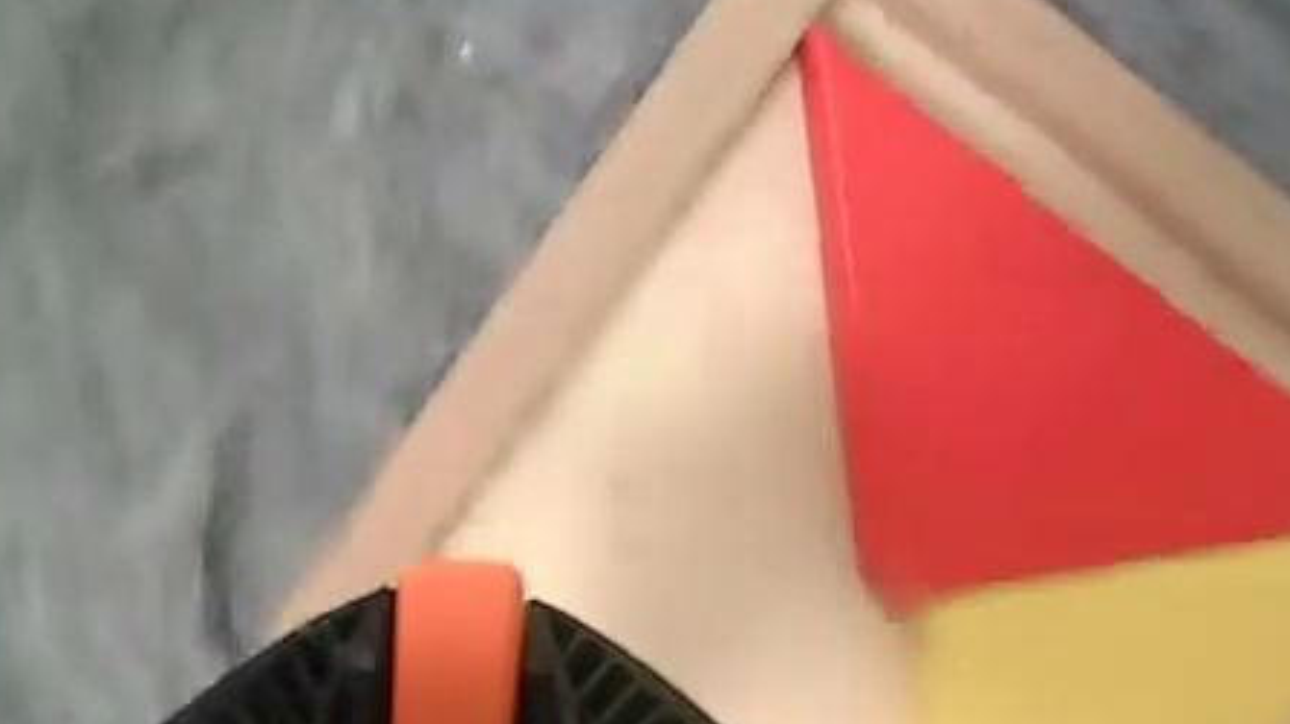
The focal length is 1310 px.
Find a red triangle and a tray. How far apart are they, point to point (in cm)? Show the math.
Red triangle: pixel (1034, 373), depth ~ 15.7 cm
Tray: pixel (564, 266), depth ~ 15.7 cm
Offset across the image ~ 5.8 cm
Depth offset = 15.7 - 15.7 = 0.0 cm
Distance = sqrt(offset across the image**2 + depth offset**2) = sqrt(5.8**2 + 0.0**2) = 5.8 cm
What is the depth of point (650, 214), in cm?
15.6
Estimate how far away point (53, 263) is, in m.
0.163
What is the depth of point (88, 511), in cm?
16.8
